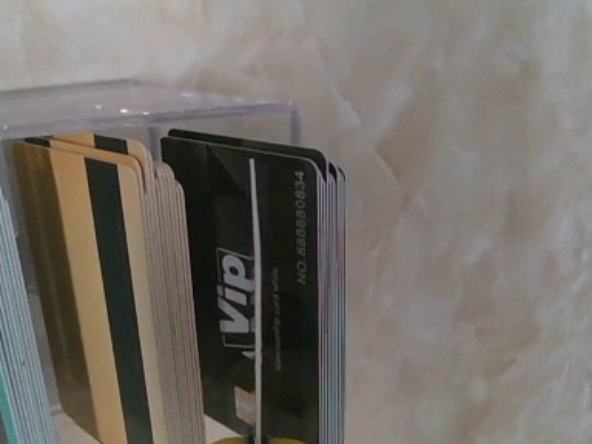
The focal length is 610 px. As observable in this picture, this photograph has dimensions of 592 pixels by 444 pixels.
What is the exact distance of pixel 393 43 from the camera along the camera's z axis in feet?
0.74

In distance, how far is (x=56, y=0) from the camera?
16.8 cm

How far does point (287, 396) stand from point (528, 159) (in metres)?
0.18

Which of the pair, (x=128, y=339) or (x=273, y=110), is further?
(x=273, y=110)

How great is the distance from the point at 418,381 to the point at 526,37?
0.16 m

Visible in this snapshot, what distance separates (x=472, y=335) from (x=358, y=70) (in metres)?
0.15

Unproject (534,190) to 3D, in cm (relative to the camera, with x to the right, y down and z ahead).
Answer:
(11.0, -1.4, 28.8)

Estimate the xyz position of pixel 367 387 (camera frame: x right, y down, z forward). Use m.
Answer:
(0.032, 0.074, 0.272)

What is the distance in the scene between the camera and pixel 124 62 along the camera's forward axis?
0.594 feet

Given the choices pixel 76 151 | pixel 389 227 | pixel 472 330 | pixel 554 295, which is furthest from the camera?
pixel 554 295

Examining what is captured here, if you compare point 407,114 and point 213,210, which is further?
point 407,114

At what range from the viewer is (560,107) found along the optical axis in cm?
28.1

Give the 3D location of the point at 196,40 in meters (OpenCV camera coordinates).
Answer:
(-0.031, -0.057, 0.190)

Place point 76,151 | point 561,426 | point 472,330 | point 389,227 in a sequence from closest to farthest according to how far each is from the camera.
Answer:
point 76,151, point 389,227, point 472,330, point 561,426

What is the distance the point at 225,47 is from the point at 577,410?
0.997 ft

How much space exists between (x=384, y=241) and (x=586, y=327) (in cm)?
16.2

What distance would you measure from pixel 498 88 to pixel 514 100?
1.1 cm

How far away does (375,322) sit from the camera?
0.26 meters

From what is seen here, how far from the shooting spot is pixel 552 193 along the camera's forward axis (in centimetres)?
29.5

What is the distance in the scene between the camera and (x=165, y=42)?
18.6 centimetres

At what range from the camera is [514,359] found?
0.32m

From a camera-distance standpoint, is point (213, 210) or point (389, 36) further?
point (389, 36)

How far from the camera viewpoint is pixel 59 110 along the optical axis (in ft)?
0.57
